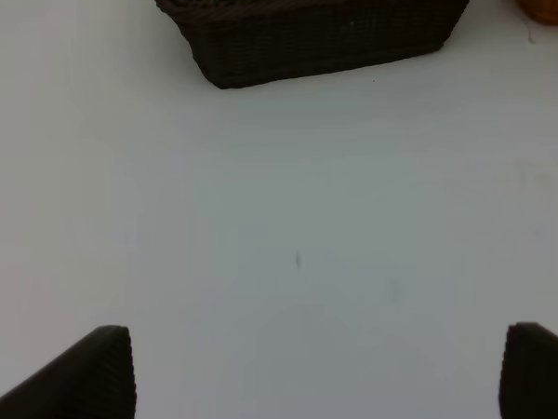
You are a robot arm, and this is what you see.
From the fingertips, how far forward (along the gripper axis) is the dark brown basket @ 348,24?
Approximately 408 millimetres.
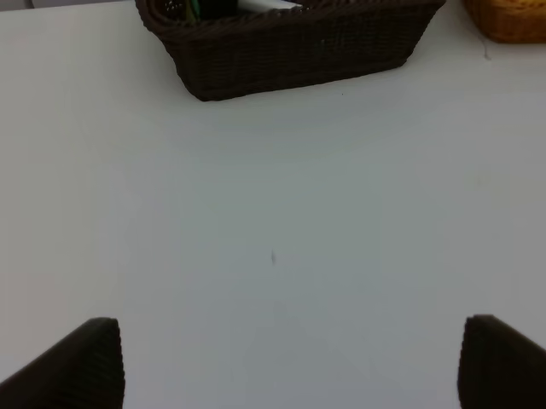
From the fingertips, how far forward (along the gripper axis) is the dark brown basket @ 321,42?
Approximately 409 millimetres.
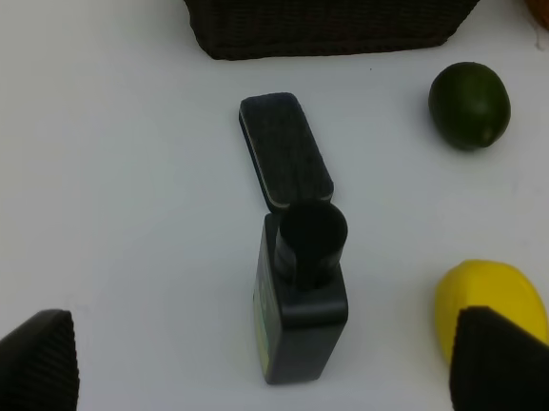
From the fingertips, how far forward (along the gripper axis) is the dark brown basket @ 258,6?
Approximately 387 millimetres.
